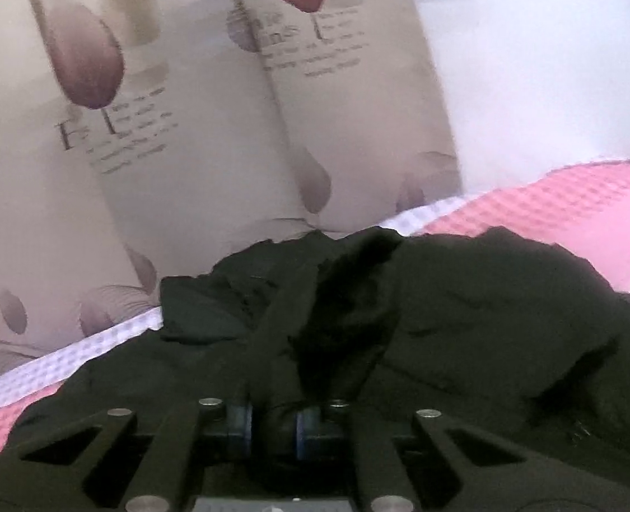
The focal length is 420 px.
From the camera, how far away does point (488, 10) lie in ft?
1.74

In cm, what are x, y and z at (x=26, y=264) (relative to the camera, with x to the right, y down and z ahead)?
(-43.1, 0.5, 52.0)

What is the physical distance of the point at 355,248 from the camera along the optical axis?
163mm

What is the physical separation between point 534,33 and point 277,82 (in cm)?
44.9

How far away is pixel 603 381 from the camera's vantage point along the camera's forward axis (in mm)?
201

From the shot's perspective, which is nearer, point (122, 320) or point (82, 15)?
point (82, 15)

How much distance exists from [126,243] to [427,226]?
40.2 cm

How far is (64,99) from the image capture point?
0.46 meters

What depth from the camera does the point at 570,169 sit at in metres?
0.59

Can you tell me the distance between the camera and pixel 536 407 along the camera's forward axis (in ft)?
0.64

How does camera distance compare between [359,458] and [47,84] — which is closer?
[359,458]

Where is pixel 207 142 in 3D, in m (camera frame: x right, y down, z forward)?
(-0.133, -0.146, 0.502)

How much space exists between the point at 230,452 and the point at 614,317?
26.3cm

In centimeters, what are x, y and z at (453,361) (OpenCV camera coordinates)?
(9.0, 6.6, 25.2)

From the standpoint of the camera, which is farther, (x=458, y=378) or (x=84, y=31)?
(x=84, y=31)

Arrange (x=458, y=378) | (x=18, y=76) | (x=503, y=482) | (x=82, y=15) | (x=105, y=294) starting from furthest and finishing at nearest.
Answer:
(x=105, y=294)
(x=18, y=76)
(x=82, y=15)
(x=458, y=378)
(x=503, y=482)

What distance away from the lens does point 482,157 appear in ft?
1.97

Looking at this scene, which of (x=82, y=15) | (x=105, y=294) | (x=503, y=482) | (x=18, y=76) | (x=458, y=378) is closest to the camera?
(x=503, y=482)

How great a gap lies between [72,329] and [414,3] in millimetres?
710

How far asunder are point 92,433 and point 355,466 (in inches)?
2.24

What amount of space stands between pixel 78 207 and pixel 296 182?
30.5 cm

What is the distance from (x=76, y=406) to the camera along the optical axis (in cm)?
34.0

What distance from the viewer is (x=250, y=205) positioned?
1.812ft
